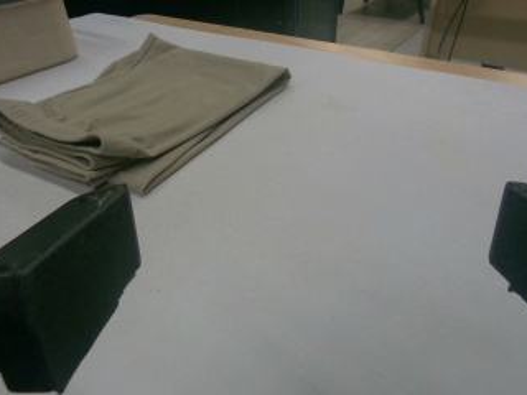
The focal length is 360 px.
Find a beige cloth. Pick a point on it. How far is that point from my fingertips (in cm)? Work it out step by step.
Where the fingertips would meet: at (315, 218), depth ≈ 11.2 cm
Beige cloth: at (139, 120), depth ≈ 31.2 cm
Ahead = object depth - fingertip depth = 31.2 - 11.2 = 20.0 cm
Right of the fingertips ≈ -13.8 cm
Down from the fingertips ≈ -7.3 cm
Total distance = √(ahead² + right² + down²) = √(20.0² + (-13.8)² + (-7.3)²) = 25.4 cm
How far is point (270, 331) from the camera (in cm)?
16.7
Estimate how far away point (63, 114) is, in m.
0.307
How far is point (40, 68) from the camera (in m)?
0.434
